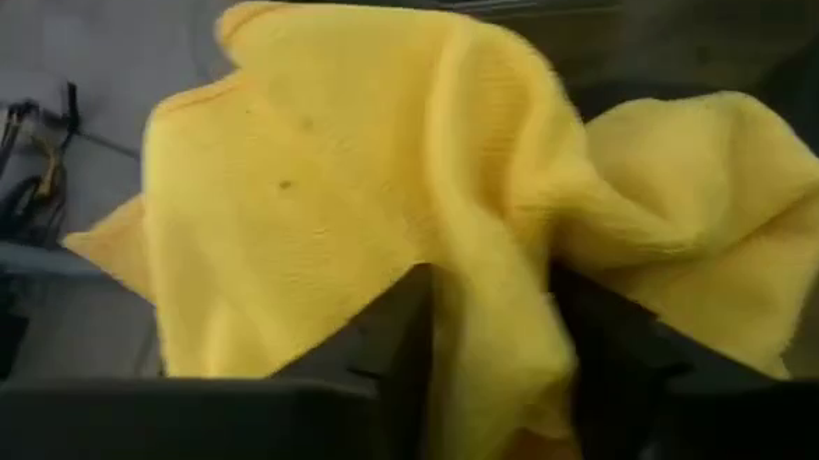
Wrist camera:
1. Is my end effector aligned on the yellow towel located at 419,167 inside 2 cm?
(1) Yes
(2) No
(2)
